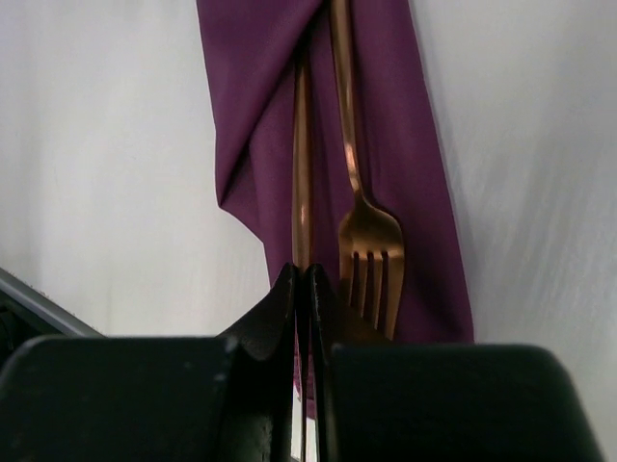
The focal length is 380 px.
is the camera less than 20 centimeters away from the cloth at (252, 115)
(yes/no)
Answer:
Yes.
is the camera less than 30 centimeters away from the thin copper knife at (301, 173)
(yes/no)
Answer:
Yes.
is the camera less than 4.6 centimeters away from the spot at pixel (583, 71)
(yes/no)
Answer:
No.
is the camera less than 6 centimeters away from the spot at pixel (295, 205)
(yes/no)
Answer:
No.
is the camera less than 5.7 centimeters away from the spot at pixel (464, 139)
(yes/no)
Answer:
No.
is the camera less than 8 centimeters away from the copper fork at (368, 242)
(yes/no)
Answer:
No.
